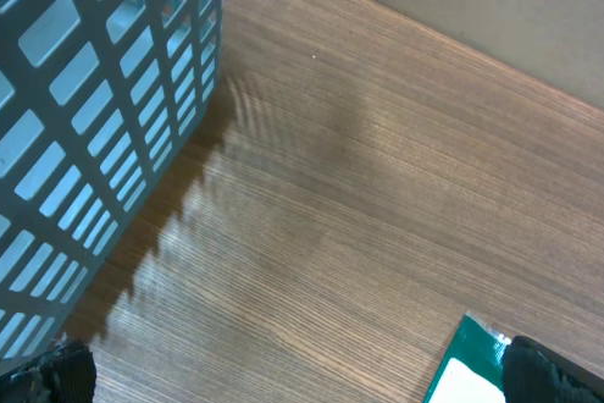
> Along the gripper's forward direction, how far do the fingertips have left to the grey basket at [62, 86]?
About 9.4 cm, forward only.
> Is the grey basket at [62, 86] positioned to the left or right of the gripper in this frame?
Left for the grey basket at [62, 86].
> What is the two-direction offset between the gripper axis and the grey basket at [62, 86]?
Go 9.5 cm left and 5.1 cm up.
